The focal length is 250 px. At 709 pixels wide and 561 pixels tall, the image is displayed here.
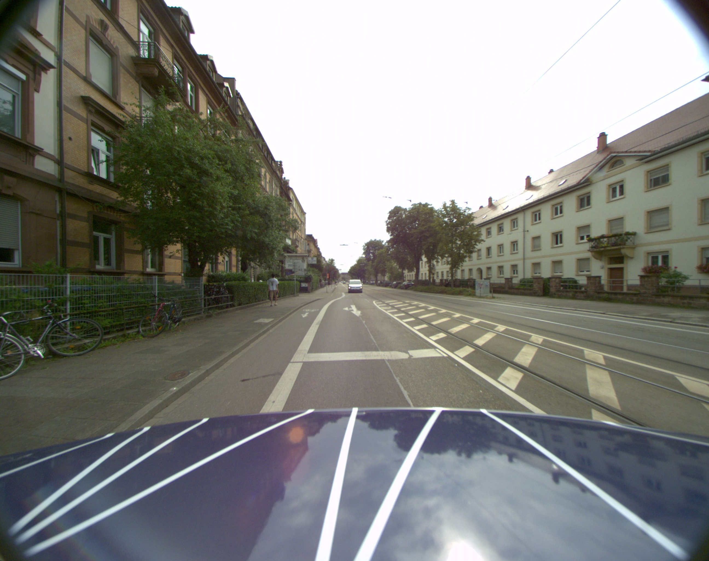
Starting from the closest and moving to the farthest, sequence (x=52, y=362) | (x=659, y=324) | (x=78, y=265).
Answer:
1. (x=52, y=362)
2. (x=78, y=265)
3. (x=659, y=324)

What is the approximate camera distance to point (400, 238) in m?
40.7

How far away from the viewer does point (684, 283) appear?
16.2 meters

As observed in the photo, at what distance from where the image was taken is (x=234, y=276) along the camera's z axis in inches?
759

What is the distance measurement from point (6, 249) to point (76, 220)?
7.62 ft

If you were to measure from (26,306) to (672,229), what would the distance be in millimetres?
30027

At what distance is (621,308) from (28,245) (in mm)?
25122

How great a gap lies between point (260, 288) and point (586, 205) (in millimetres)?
28959

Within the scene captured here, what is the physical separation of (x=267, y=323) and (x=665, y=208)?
26.7 m

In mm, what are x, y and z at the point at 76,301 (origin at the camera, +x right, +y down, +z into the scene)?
(-5691, 373, 5064)

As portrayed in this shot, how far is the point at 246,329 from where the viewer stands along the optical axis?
7906mm

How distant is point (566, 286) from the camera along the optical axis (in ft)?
69.6

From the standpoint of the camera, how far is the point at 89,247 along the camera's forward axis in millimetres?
9525

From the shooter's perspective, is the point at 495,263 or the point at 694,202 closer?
the point at 694,202

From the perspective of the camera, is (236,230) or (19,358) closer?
(19,358)

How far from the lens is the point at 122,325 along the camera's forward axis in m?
5.85

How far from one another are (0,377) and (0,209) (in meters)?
6.83

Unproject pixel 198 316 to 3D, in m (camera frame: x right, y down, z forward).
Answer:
(-5.54, 1.17, 8.75)

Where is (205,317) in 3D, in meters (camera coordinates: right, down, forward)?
(-5.49, 1.23, 9.11)

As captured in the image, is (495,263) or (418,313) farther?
(495,263)

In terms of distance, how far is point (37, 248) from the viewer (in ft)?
25.6

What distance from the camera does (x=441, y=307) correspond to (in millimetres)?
15285

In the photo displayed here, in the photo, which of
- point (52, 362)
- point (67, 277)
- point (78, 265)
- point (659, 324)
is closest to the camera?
point (52, 362)
